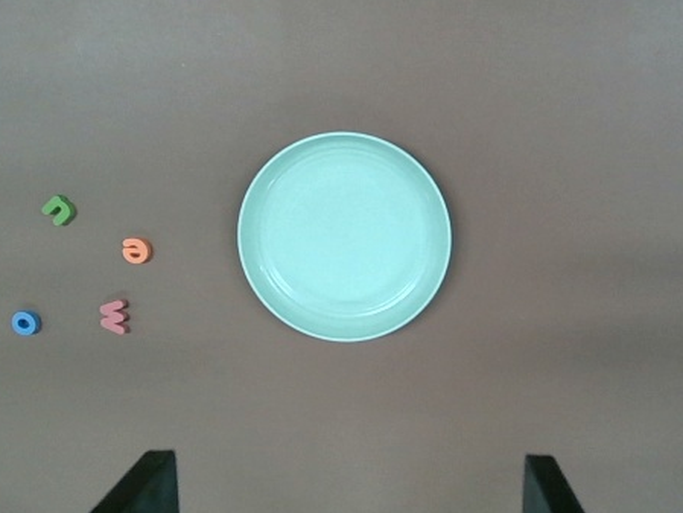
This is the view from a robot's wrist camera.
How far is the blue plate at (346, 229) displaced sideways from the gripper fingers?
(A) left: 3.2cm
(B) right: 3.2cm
(A) left: 3.2cm
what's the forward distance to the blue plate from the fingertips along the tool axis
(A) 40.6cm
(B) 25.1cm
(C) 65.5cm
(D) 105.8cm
(A) 40.6cm
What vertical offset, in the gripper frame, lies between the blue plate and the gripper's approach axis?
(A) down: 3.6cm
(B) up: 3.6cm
(B) up: 3.6cm
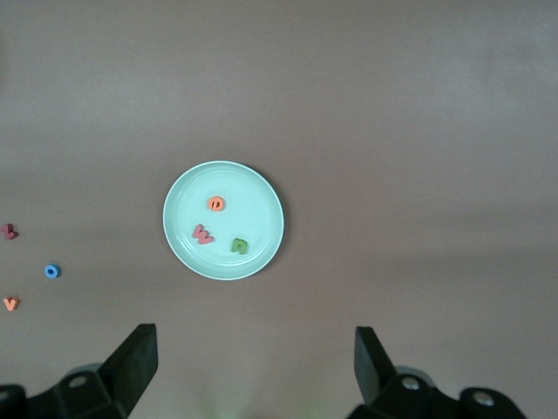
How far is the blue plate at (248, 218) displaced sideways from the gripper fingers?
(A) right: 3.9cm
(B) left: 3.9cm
(B) left: 3.9cm
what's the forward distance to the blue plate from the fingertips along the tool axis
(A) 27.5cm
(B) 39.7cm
(B) 39.7cm
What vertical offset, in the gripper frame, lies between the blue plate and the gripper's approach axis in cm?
up: 0.1cm
